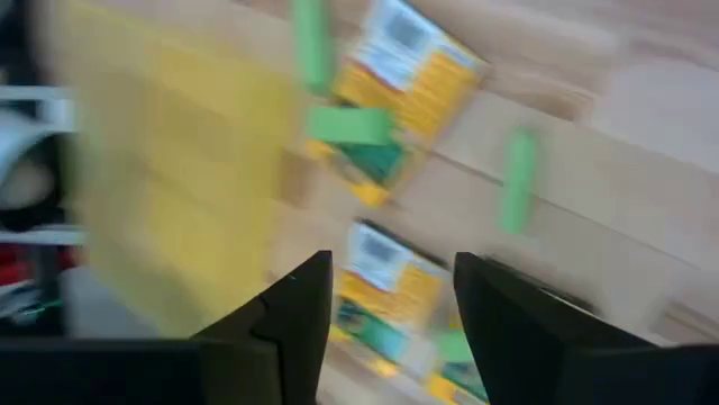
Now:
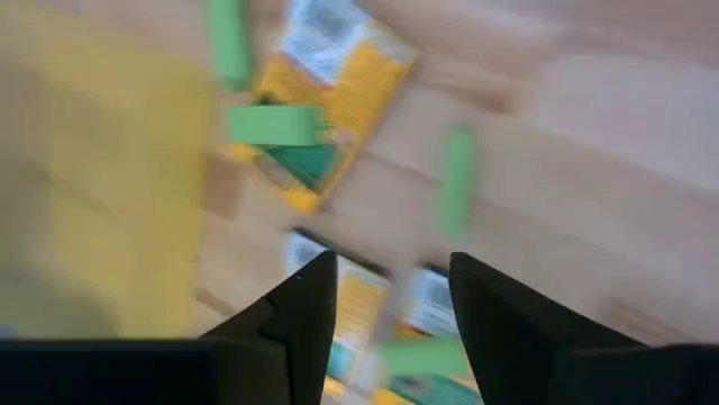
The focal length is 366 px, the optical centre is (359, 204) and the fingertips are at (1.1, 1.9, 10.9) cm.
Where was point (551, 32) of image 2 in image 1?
[618, 42]
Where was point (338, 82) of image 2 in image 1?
[409, 89]
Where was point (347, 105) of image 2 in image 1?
[417, 109]
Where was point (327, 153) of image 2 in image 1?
[396, 153]
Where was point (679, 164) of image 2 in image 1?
out of view
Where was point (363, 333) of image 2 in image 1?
[419, 320]
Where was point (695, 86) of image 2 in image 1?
out of view
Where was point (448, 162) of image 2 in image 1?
[510, 163]
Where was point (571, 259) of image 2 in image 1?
[627, 258]
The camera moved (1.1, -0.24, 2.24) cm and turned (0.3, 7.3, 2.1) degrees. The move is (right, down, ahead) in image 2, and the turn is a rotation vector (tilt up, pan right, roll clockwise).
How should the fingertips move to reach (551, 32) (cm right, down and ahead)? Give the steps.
Match in image 1: (618, 42)
Lens distortion: small
Corrected for the turn = (618, 42) rotated by (-0.3, -7.3, -2.1) degrees = (548, 48)
Disparity in y = 48 - 32 = 16 px
Pixels from centre = 48 - 204 = -156 px
Depth = (focal length · move down - pixels from centre · move ahead) / disparity = (366 · (-0.24) - (-156) · 2.24) / 16 = (-87.84 - (-349.44)) / 16 = 261.6 / 16 = 16.4 cm
Right of the camera = (x - centre x) · depth / focal length = (551 - 359) · 16.4 / 366 = 8.6 cm
Down from the camera = (y - centre y) · depth / focal length = (32 - 204) · 16.4 / 366 = -7.7 cm
From the fingertips = (right, down, depth) - fingertips = (8.6, -7.7, 16.4) - (1.1, 1.9, 10.9) = (7.5, -9.6, 5.5) cm
Between the fingers? no
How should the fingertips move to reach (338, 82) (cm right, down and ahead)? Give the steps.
Match in image 1: (409, 89)
Lens distortion: small
Corrected for the turn = (409, 89) rotated by (-0.3, -7.3, -2.1) degrees = (358, 91)
Disparity in x = 358 - 338 = 20 px
Pixels from centre = 358 - 359 = -1 px
Depth = (focal length · move right - pixels from centre · move ahead) / disparity = (366 · 1.1 - (-1) · 2.24) / 20 = (402.6 - (-2.24)) / 20 = 404.84 / 20 = 20.2 cm
Right of the camera = (x - centre x) · depth / focal length = (338 - 359) · 20.2 / 366 = -1.2 cm
Down from the camera = (y - centre y) · depth / focal length = (82 - 204) · 20.2 / 366 = -6.7 cm
From the fingertips = (right, down, depth) - fingertips = (-1.2, -6.7, 20.2) - (1.1, 1.9, 10.9) = (-2.3, -8.6, 9.3) cm
Between the fingers? no
